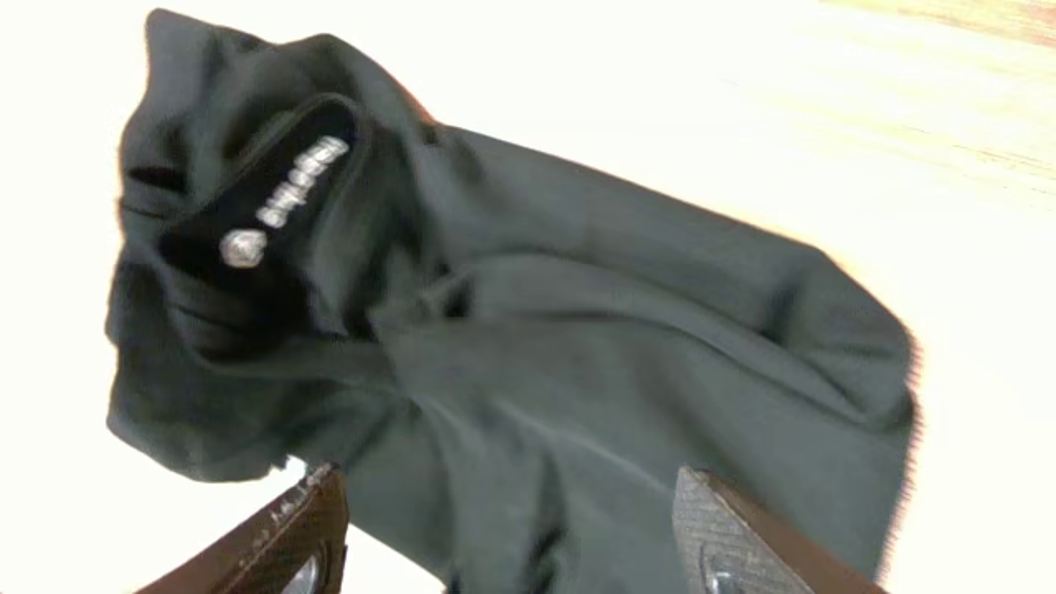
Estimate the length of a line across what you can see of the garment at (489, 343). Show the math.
Actual size ≈ 19.5 cm
Opposite edges: (400, 550), (568, 163)
Size in pixels = sqrt((568 - 400)^2 + (550 - 163)^2) = 422 px
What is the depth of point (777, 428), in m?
0.192
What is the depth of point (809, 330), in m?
0.196
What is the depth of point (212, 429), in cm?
24.4
